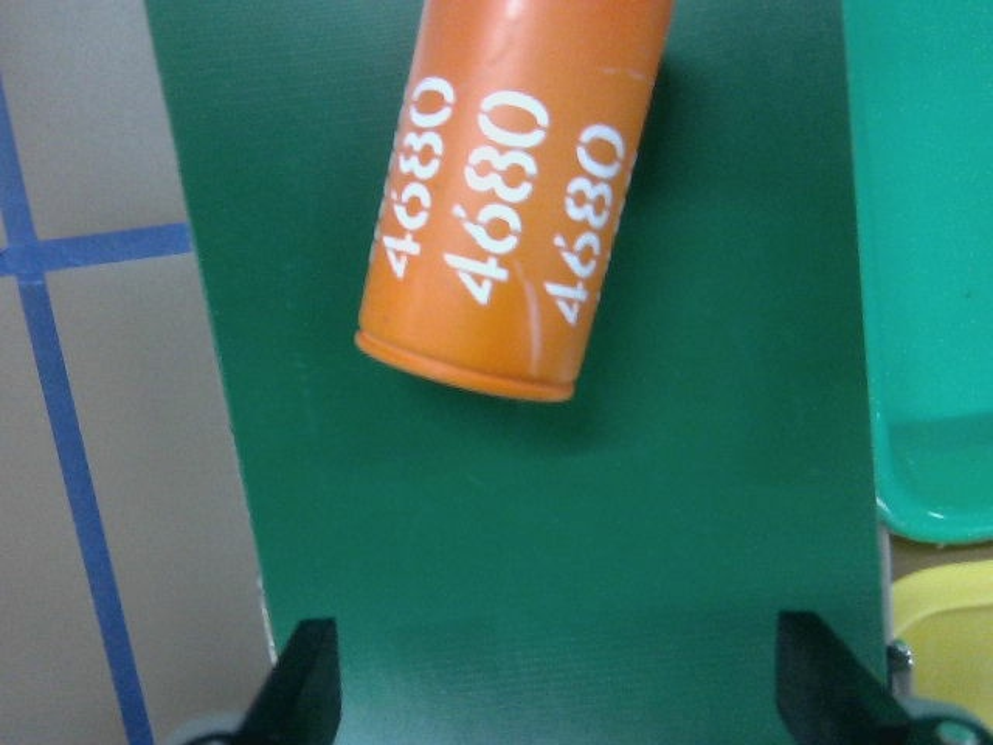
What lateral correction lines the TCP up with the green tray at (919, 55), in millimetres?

That's 115 mm right.

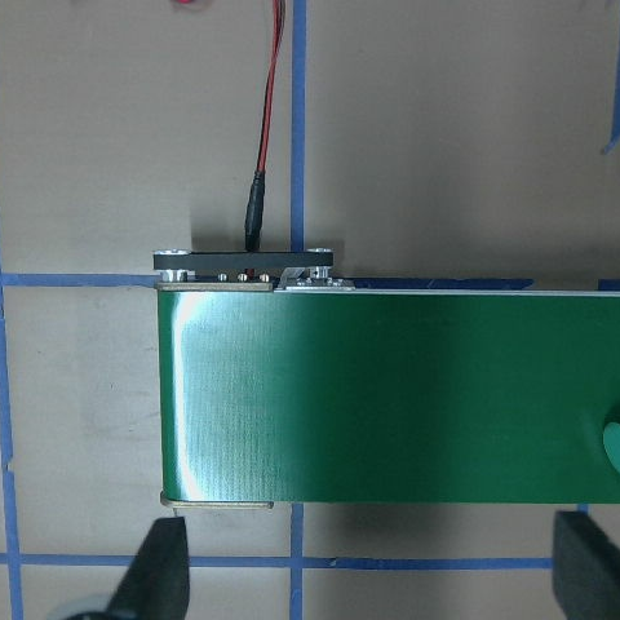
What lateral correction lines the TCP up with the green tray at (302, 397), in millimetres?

That's 25 mm left.

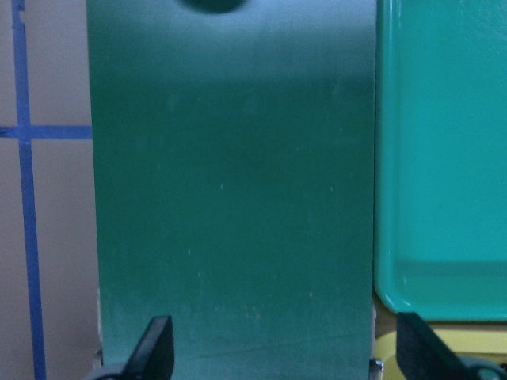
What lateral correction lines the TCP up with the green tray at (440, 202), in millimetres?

That's 116 mm right.

